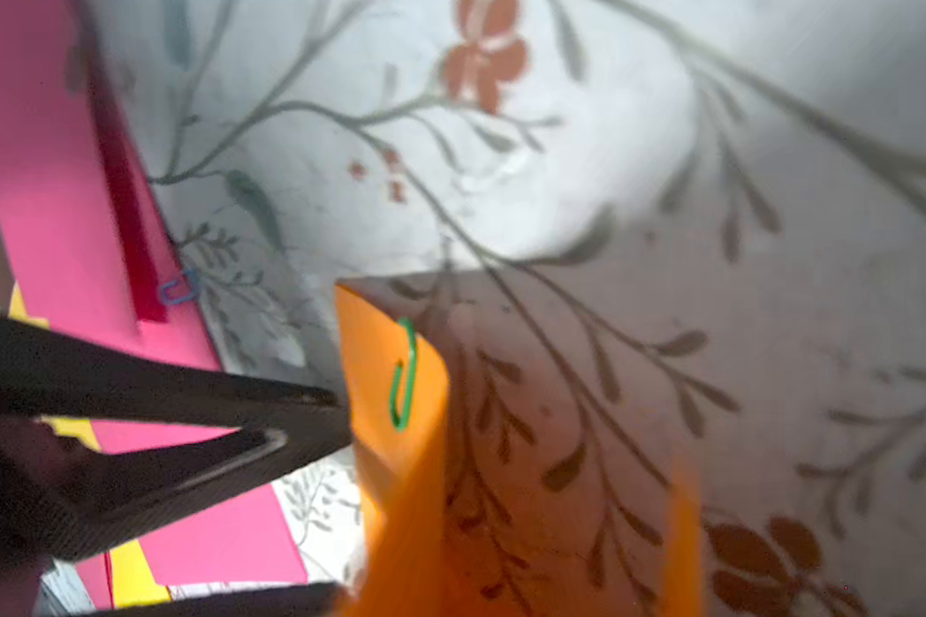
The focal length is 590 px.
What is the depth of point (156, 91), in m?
0.14
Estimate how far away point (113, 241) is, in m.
0.18
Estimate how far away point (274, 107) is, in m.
0.12
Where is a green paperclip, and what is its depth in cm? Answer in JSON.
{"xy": [403, 365], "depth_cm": 10.9}
